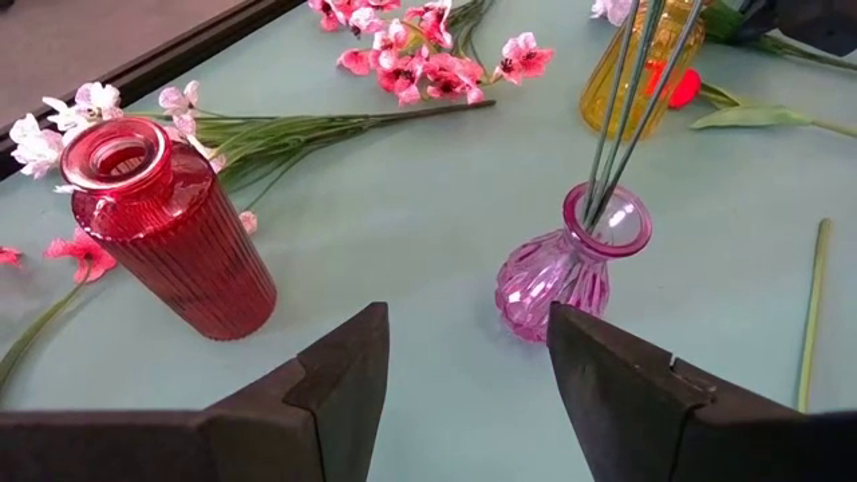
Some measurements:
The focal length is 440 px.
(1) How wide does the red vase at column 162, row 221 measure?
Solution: 5.2 centimetres
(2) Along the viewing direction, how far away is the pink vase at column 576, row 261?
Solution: 19.4 centimetres
